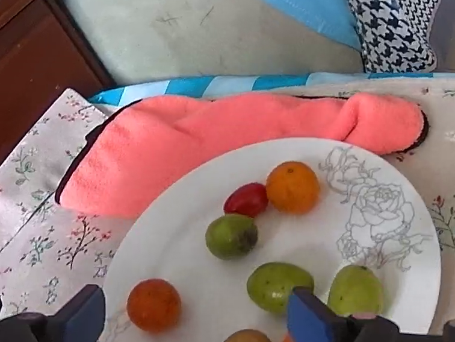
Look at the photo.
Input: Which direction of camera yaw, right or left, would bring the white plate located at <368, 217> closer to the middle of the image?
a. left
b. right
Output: b. right
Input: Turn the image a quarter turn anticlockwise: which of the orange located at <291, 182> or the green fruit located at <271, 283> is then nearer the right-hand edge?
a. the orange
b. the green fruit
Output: b. the green fruit
